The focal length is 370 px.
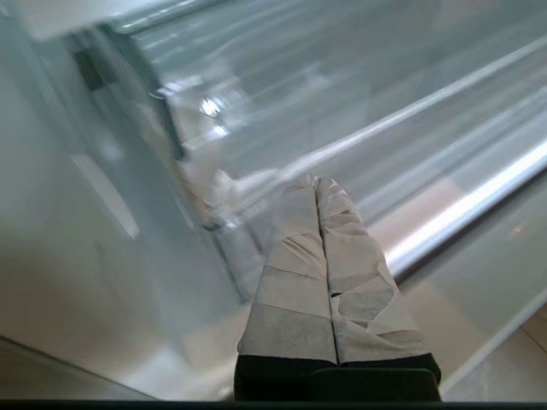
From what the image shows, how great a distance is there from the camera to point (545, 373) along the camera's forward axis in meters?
0.894

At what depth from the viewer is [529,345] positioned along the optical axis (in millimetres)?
934

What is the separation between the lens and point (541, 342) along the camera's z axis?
3.066ft

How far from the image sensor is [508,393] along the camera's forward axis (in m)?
0.872

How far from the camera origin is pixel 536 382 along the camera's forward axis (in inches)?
34.82
